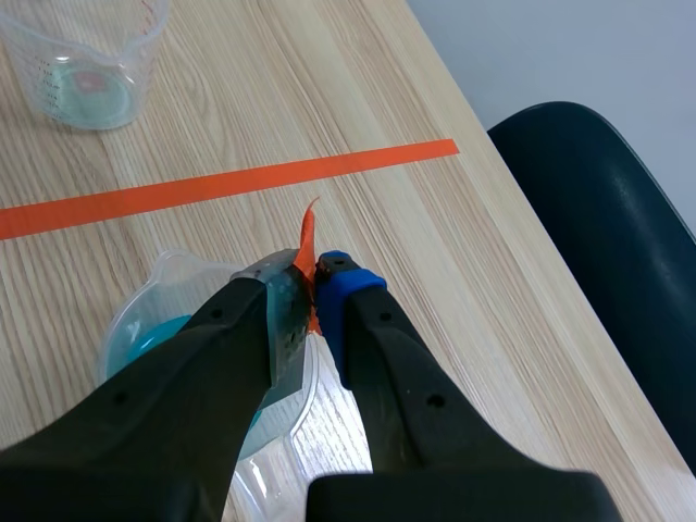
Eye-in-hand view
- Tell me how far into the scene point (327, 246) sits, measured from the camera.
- 34 cm
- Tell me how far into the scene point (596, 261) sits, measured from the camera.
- 48 cm
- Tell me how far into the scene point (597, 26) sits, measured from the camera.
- 81 cm
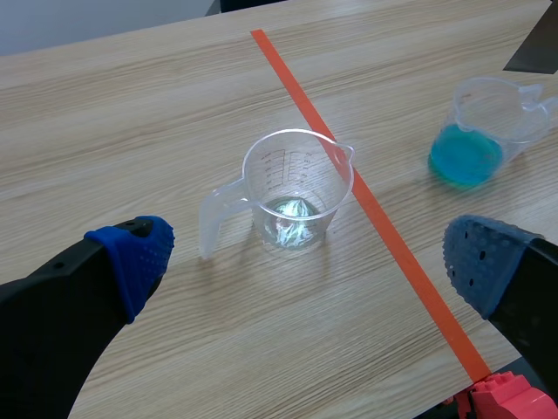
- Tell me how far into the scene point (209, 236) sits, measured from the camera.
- 34 cm
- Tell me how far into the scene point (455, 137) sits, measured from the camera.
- 35 cm
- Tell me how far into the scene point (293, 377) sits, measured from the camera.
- 29 cm
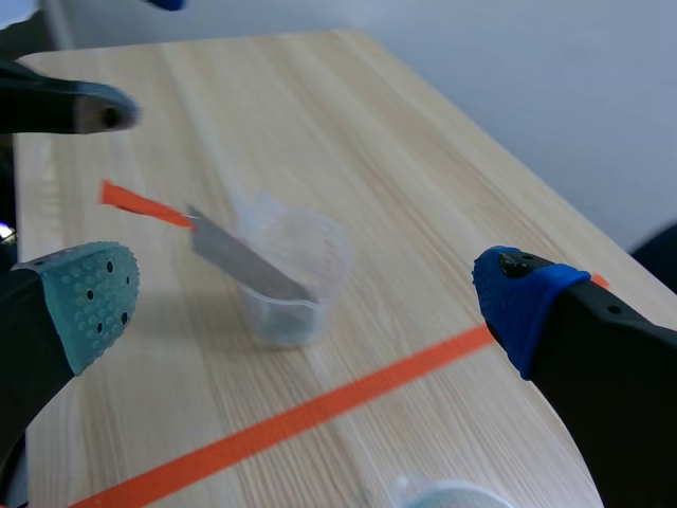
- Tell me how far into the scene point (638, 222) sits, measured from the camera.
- 99 cm
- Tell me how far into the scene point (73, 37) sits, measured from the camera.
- 70 cm
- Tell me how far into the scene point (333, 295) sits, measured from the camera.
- 38 cm
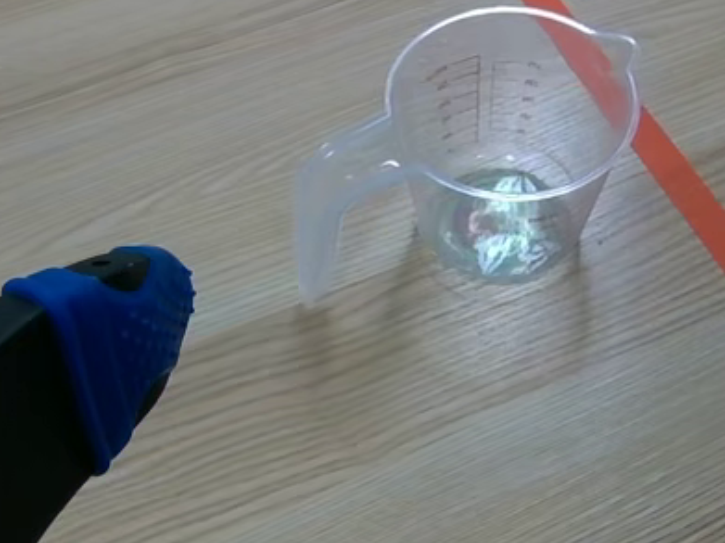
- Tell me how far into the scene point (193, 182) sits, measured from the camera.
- 37 cm
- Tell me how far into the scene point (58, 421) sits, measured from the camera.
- 9 cm
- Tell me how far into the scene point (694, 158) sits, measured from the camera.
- 34 cm
